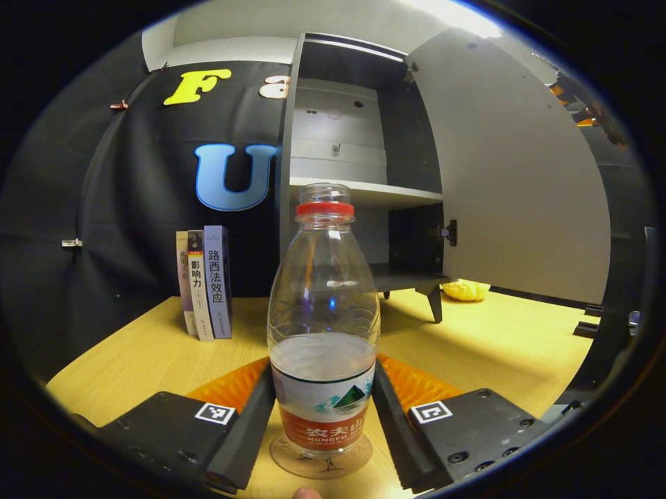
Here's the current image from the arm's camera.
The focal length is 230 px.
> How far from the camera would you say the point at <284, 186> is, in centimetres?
I'd estimate 31.7 cm.
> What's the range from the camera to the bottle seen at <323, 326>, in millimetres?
Somewhere near 98 mm.
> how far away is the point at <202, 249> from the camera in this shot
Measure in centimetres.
The depth is 33.9 cm.
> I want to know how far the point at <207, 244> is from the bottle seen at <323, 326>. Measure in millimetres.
About 329 mm apart.
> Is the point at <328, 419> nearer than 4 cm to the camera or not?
No.
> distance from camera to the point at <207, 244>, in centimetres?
I'd say 34.2 cm.
